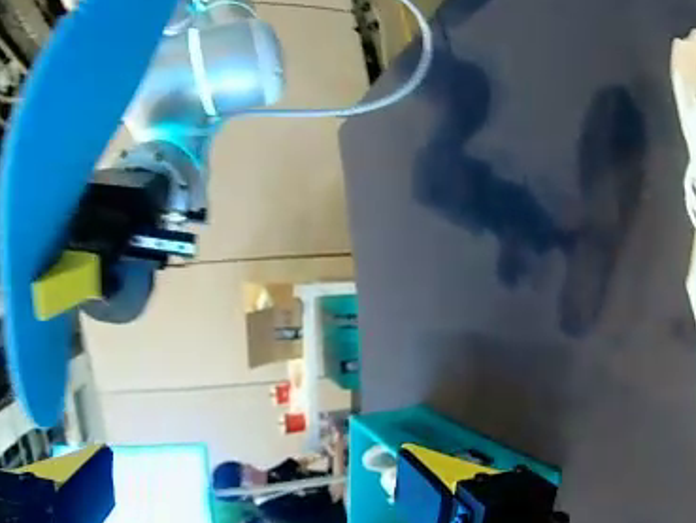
<question>Which is closer to where the photo was taken from, the spot at column 291, row 365 or the spot at column 380, row 184? Tell me briefly.</question>
<answer>That's the spot at column 380, row 184.</answer>
<question>Say how far the spot at column 127, row 333 is from the spot at column 344, row 337. In feet, please. Tell me briefly.</question>
<answer>Approximately 4.0 feet.</answer>
<question>does the spot at column 344, row 337 exceed 10 feet in distance from the camera
True or false?</question>
<answer>False</answer>
<question>How far would I have to move to get from the spot at column 542, row 61 to the spot at column 291, row 365 in a straight line? In feet, please. Tell me briefly.</question>
<answer>They're about 6.0 feet apart.</answer>
